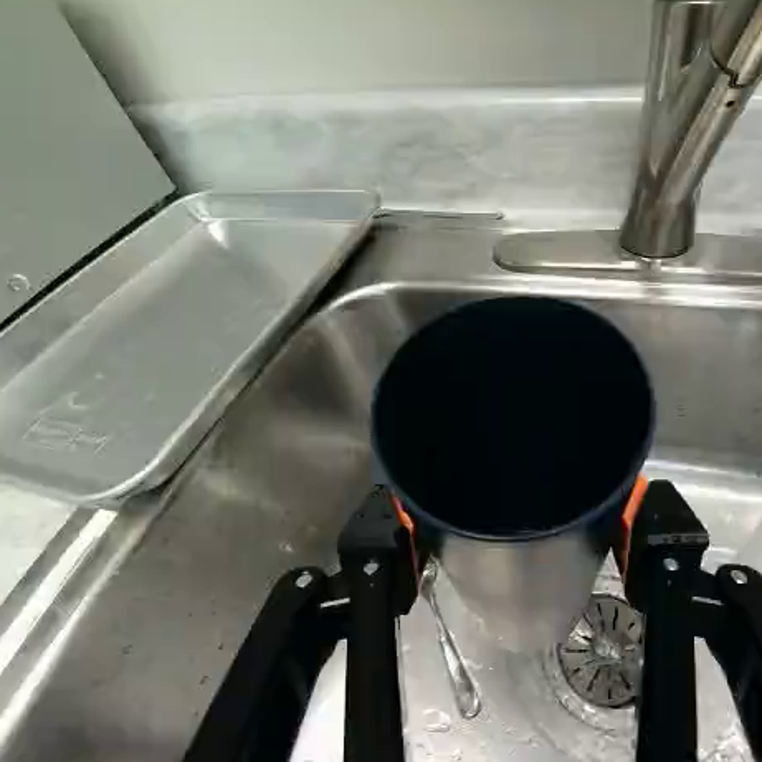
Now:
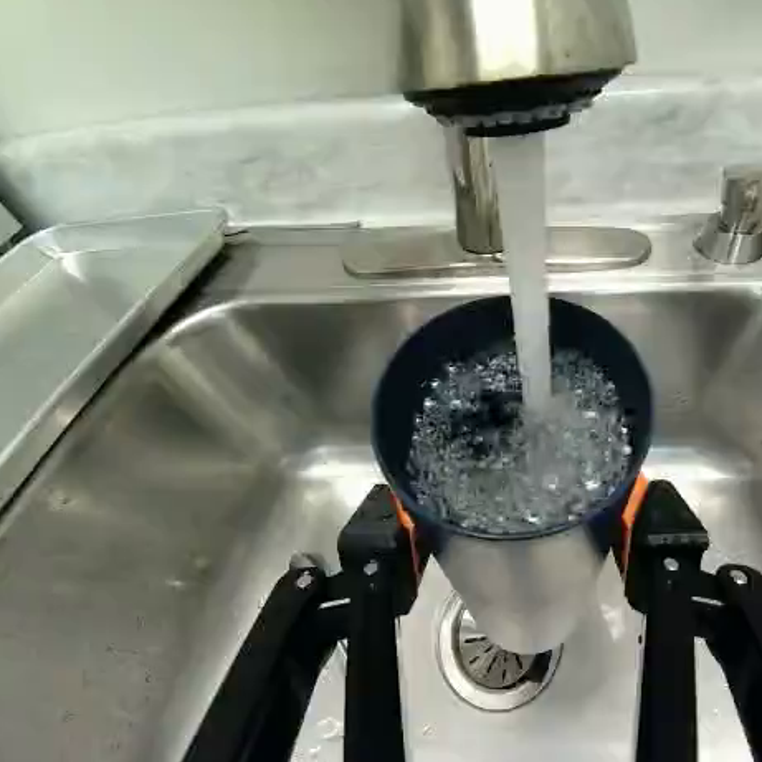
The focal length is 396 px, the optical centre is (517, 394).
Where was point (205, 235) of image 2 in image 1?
[363, 216]
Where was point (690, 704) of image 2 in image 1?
on the gripper
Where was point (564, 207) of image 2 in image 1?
[720, 213]
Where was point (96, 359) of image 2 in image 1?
[273, 329]
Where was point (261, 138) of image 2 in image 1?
[423, 122]
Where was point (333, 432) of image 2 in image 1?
hidden
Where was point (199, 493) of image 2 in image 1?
[330, 467]
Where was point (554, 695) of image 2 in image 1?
hidden
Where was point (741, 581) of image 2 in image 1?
on the gripper
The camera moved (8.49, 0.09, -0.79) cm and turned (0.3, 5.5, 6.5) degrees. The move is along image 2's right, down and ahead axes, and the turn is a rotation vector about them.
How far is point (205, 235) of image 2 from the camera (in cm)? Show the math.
In image 1: (363, 216)
Lens distortion: small
Corrected for the turn = (363, 216) rotated by (-0.3, -5.5, -6.5) degrees = (298, 232)
Shift in x = 298 - 205 = 93 px
Pixels from centre = 298 - 517 = -219 px
Depth = (focal length × move right - pixels from centre × move ahead) / shift = (396 × 8.49 - (-219) × (-0.79)) / 93 = (3362.04 - 173.01) / 93 = 3189.03 / 93 = 34.3 cm
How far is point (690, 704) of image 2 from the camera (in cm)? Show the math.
In image 1: it moves with the camera, so can't triangulate
Depth by eye ≈ 8.7 cm
